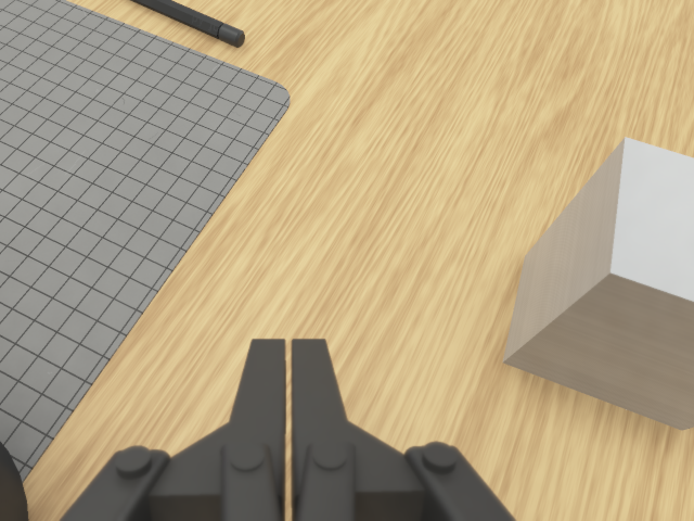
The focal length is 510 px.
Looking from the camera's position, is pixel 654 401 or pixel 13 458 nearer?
pixel 13 458

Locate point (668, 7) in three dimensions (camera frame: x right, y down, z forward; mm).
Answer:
(168, -133, 283)

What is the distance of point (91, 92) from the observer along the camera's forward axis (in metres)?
0.208

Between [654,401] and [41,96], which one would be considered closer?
[654,401]

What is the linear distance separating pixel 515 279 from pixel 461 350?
3.6cm

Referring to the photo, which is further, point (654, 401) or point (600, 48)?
point (600, 48)

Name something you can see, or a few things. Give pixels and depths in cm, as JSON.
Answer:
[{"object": "block", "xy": [653, 290], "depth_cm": 11.8}]

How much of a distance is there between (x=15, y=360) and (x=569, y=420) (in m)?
0.173

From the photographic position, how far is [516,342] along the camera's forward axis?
0.543 ft

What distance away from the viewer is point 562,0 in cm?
27.6

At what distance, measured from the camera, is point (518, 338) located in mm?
165

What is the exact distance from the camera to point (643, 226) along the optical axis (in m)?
0.126

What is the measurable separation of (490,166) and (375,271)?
0.071m

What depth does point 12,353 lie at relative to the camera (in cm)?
15.3

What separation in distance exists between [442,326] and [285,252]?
0.060 metres

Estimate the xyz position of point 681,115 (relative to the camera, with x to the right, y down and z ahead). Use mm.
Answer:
(149, -65, 241)

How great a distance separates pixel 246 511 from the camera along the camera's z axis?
6.1 cm

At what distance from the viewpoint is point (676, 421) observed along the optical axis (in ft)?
0.541
